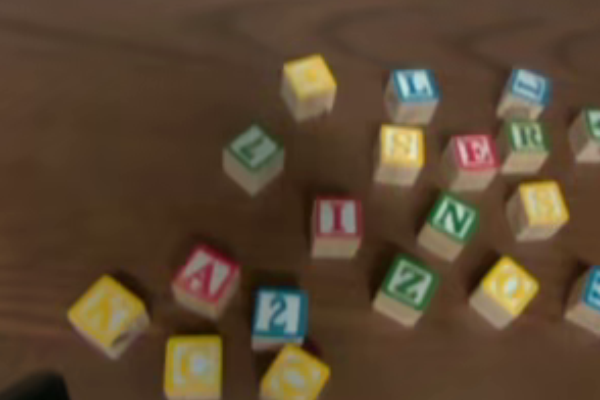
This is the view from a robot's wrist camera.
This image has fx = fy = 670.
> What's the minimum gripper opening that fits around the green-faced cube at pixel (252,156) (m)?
It's about 0.037 meters across.
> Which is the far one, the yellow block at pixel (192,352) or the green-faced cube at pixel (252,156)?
The green-faced cube is more distant.
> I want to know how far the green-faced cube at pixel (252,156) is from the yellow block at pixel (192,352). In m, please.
They're about 0.132 meters apart.
